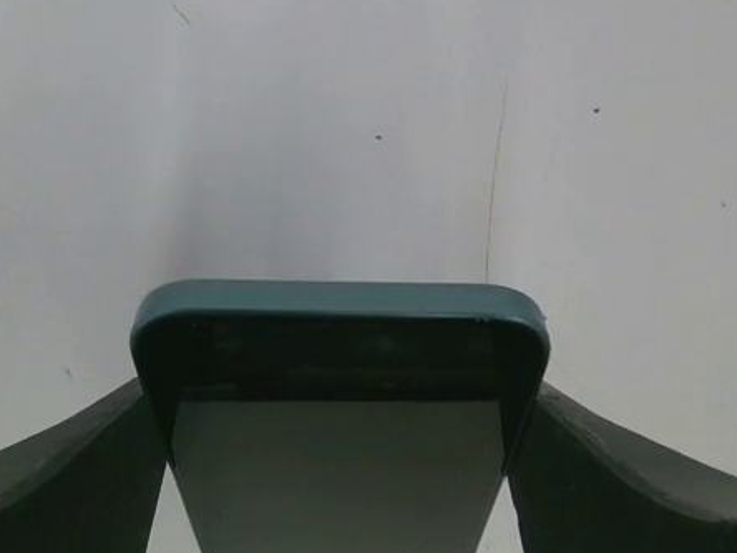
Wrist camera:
| pixel [47, 236] compared to pixel [573, 484], nearer | pixel [573, 484] |
| Distance (pixel [374, 276], pixel [649, 2]) (millimeters) | 176 |
| pixel [656, 281] z-depth (millimeters) | 278 |
| pixel [10, 537] z-depth (millimeters) | 74 |
